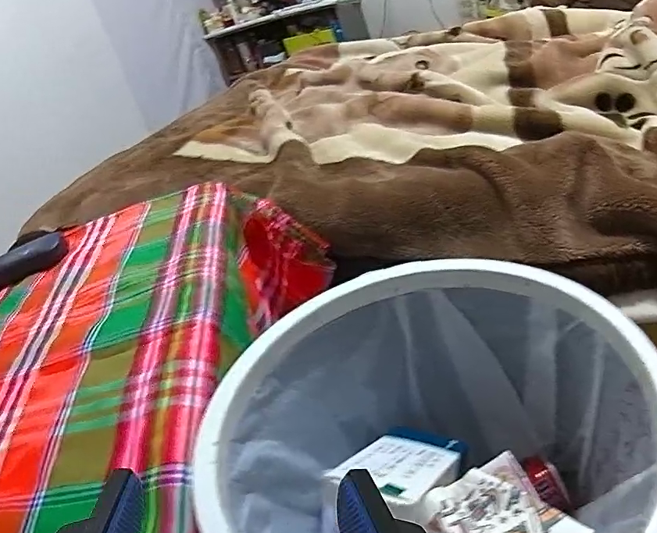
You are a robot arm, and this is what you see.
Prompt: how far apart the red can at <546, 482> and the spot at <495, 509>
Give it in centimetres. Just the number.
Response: 6.2

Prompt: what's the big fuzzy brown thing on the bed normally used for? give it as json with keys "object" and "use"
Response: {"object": "blanket", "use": "keeping warm in bed"}

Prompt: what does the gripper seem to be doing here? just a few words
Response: probably throwing away or picking out trash

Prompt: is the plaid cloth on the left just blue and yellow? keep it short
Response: no, it's mostly red and green

